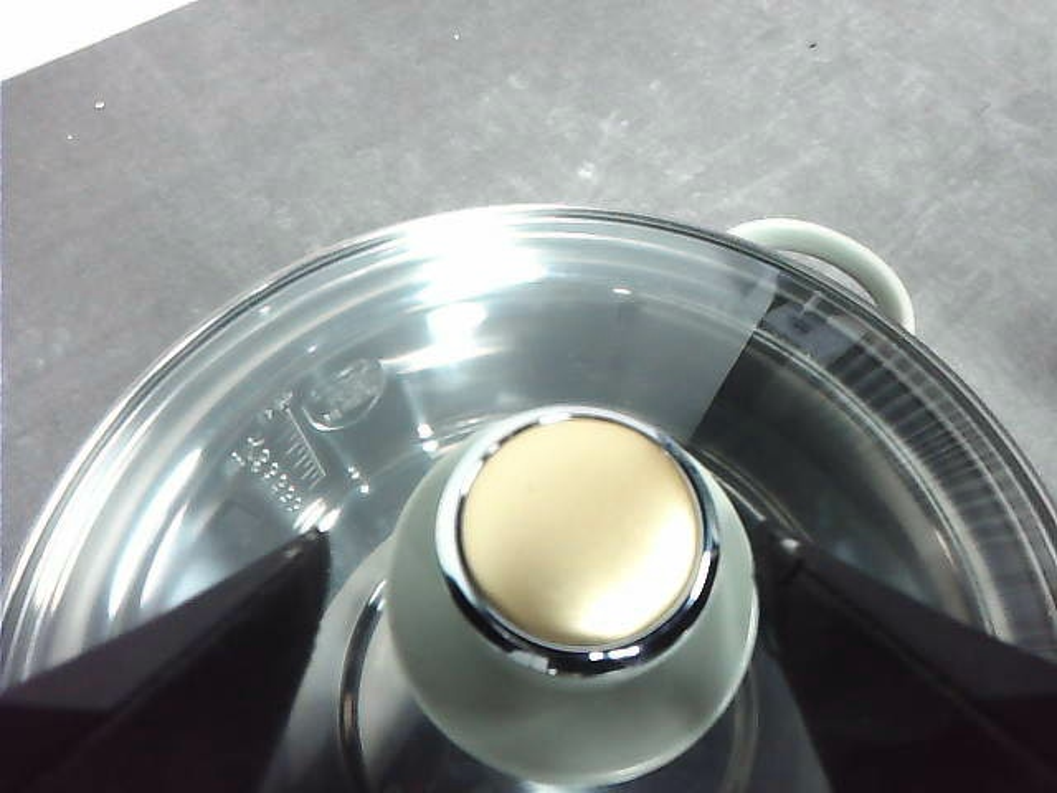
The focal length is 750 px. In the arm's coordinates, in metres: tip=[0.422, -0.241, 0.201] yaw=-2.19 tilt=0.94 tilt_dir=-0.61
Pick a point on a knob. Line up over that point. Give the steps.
Knob: pixel (578, 577)
Where the gripper would land: (540, 548)
Gap right in the picture ≈ 0.007 m
Gap up in the picture ≈ -0.008 m
Picture right, in the arm's axes = (cos(yaw), sin(yaw)) = (cos(-2.19), sin(-2.19)) = (-0.580, -0.814)
Picture up, in the arm's axes = (-sin(yaw), cos(yaw)) = (0.814, -0.580)
Move = gap right · picture right + gap up · picture up = 0.007 · (-0.580, -0.814) + (-0.008) · (0.814, -0.580) = (-0.011, -0.001) m
New position = tip + move = (0.422, -0.241) + (-0.011, -0.001) = (0.411, -0.242) m
Length of the move = √((-0.011)² + (-0.001)²) = 0.011 m
Lined up to begin with (within 0.02 m)? 0.011 < 0.02, so yes
